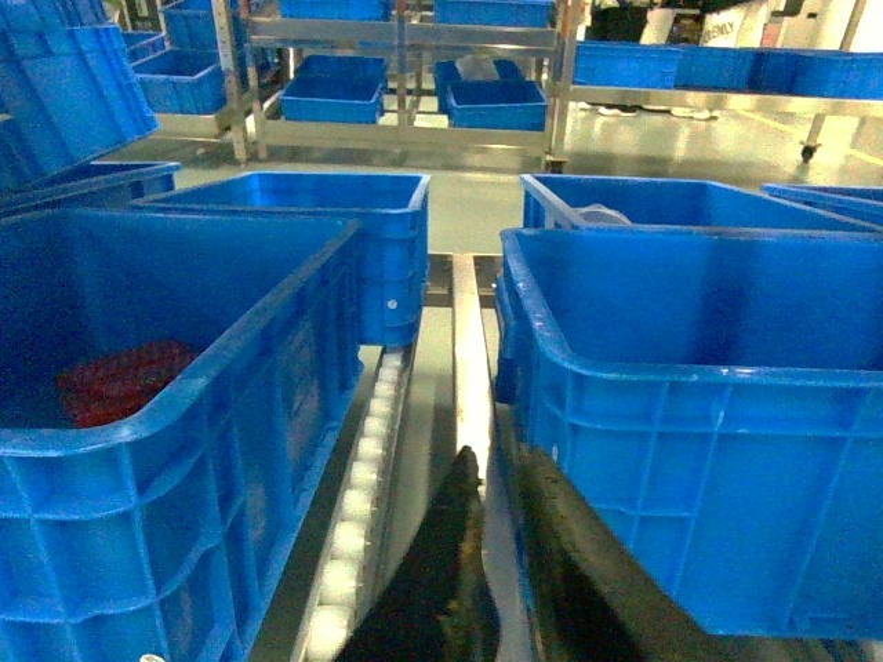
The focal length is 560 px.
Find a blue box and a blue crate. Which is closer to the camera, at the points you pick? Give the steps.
Blue box: at (700, 379), depth ≈ 23.7 cm
Blue crate: at (77, 116), depth ≈ 75.9 cm
Compare the depths: 23.7 < 75.9
Answer: blue box
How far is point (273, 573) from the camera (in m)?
0.329
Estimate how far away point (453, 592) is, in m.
0.070
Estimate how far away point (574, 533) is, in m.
0.077
